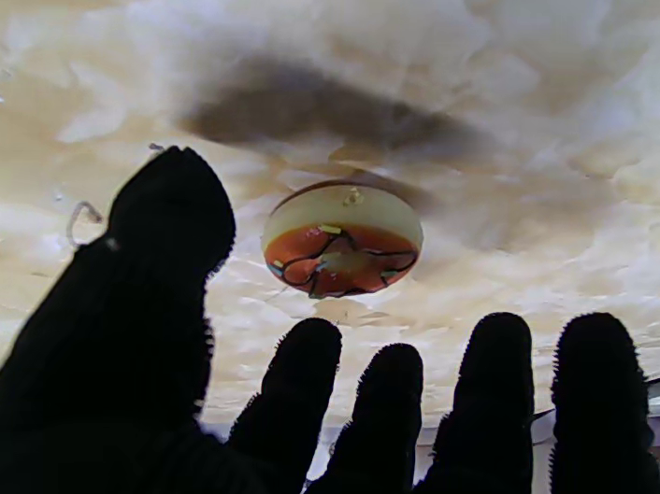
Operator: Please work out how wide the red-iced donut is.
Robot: 4.8 cm
